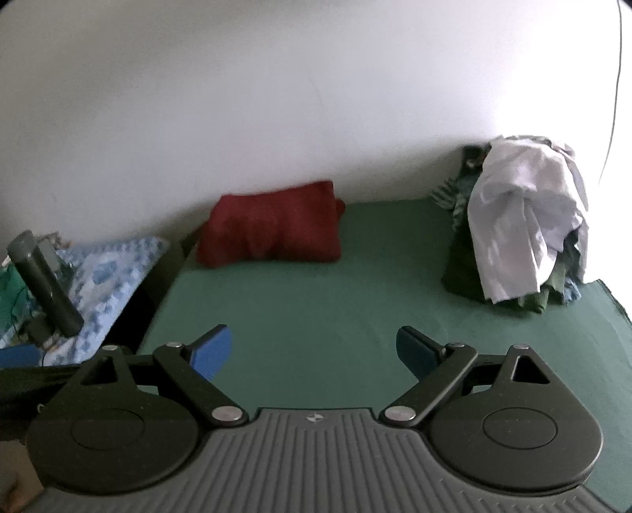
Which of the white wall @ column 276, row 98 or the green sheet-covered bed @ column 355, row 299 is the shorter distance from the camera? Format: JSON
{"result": "green sheet-covered bed"}
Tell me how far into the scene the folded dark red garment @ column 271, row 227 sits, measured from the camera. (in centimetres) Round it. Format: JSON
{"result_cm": 46}
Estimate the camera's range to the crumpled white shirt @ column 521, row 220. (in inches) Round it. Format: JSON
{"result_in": 14}
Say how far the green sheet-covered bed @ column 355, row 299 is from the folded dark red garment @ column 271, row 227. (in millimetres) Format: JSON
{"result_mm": 175}
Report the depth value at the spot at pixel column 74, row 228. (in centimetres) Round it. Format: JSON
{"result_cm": 66}
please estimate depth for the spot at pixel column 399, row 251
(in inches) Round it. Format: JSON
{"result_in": 19}
